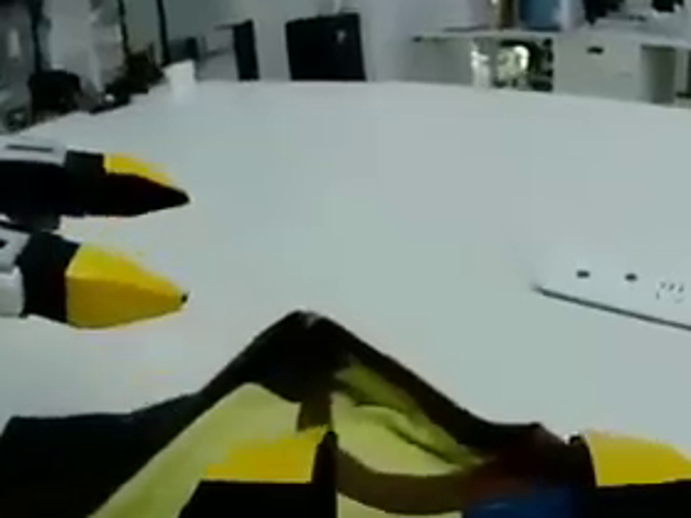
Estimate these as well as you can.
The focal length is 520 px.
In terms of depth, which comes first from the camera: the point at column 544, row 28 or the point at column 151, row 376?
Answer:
point at column 151, row 376
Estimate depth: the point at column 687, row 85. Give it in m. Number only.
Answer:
2.37
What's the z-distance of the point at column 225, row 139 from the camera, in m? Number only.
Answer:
0.83
